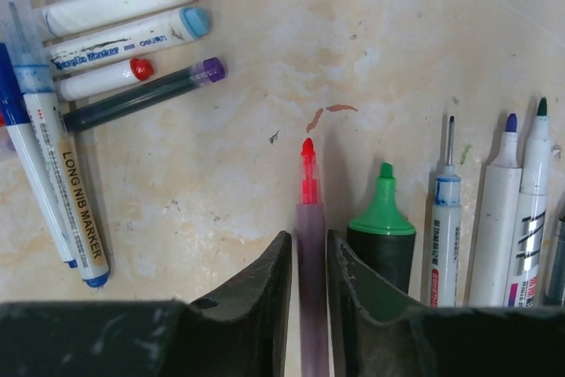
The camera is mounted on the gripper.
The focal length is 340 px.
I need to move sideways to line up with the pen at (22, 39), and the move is 5 in left.
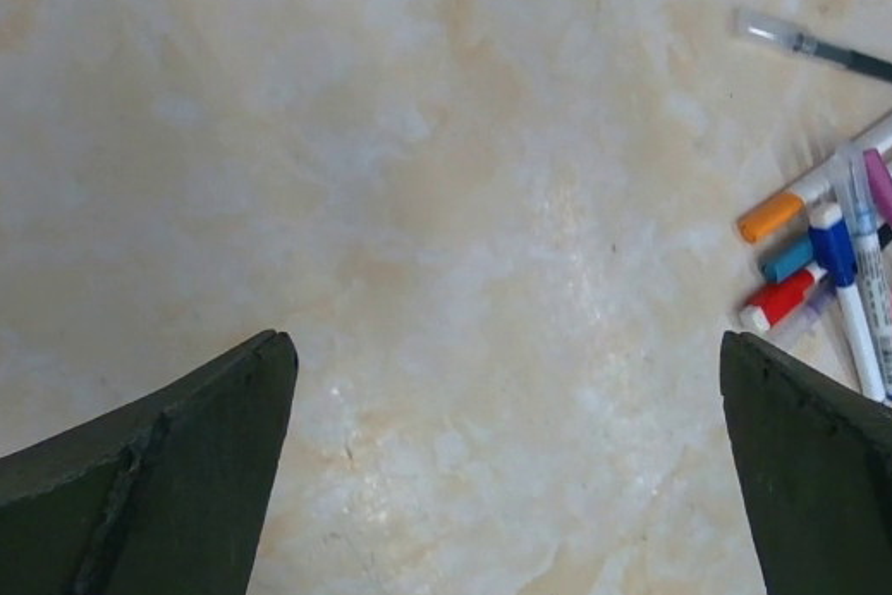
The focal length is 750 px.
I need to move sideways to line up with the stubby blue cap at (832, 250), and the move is 6 in right.
